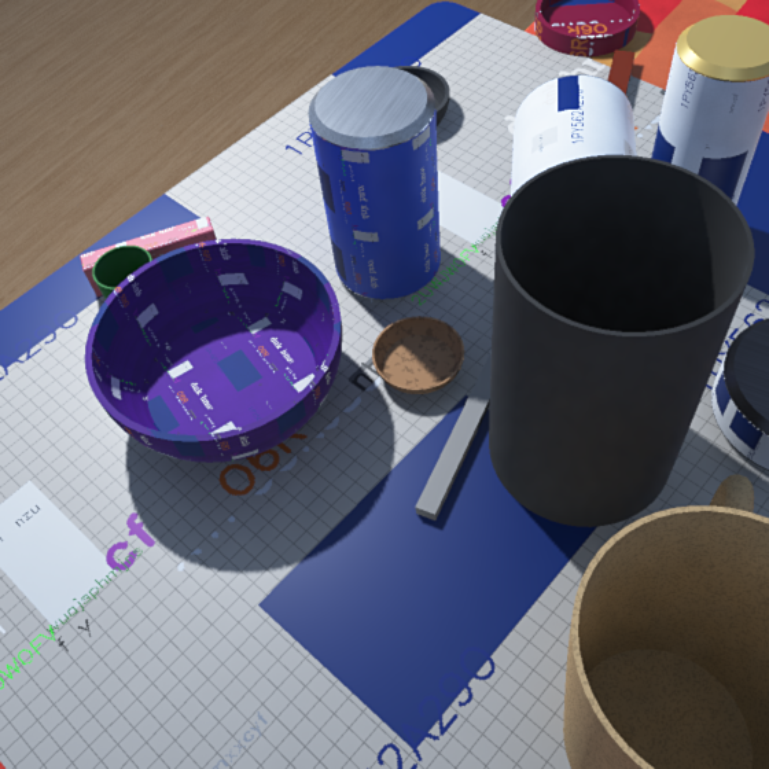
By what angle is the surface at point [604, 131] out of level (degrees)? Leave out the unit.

22

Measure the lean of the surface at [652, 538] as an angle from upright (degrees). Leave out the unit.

3

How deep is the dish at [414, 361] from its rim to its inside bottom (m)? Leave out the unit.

0.010

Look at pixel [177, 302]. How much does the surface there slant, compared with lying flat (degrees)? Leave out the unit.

65

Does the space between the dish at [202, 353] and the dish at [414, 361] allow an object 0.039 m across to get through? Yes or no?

no

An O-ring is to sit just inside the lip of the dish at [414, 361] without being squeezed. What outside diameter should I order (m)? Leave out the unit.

0.050

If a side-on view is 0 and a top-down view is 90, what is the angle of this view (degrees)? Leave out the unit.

54

